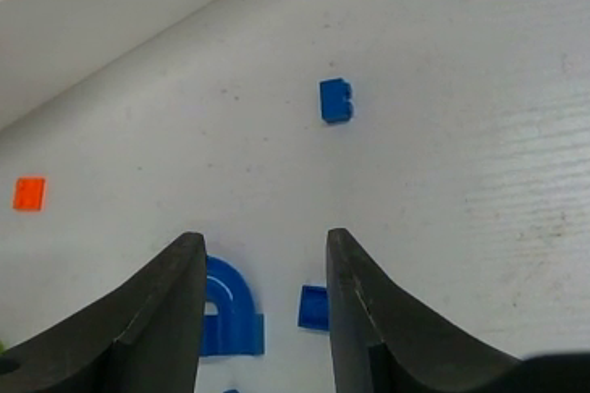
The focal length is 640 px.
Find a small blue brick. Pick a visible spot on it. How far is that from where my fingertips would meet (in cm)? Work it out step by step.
Where the fingertips would meet: at (265, 244), depth ≈ 14.9 cm
Small blue brick: at (337, 91), depth ≈ 25.4 cm
Forward = object depth - fingertip depth = 25.4 - 14.9 = 10.5 cm
Right of the fingertips ≈ 2.5 cm
Down from the fingertips ≈ -4.7 cm
Distance = sqrt(forward^2 + right^2 + down^2) = sqrt(10.5^2 + 2.5^2 + (-4.7)^2) = 11.8 cm
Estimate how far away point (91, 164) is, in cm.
30.6
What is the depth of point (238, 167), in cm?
27.3
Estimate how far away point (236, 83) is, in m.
0.283
